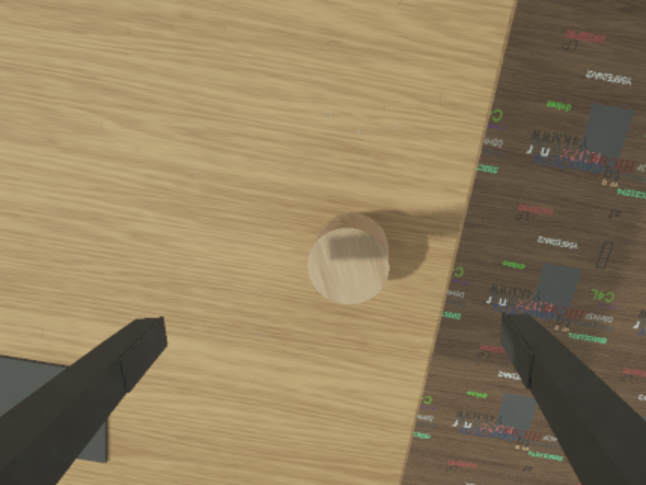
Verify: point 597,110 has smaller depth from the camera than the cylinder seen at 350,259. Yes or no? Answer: no
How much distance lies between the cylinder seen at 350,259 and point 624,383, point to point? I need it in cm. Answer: Around 113.5 centimeters.
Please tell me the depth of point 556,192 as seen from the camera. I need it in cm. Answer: 89.2 centimeters from the camera.
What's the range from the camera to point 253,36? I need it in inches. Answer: 7.5 inches, roughly.
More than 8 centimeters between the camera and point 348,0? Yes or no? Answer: yes
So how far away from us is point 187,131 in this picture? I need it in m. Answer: Somewhere near 0.208 meters.
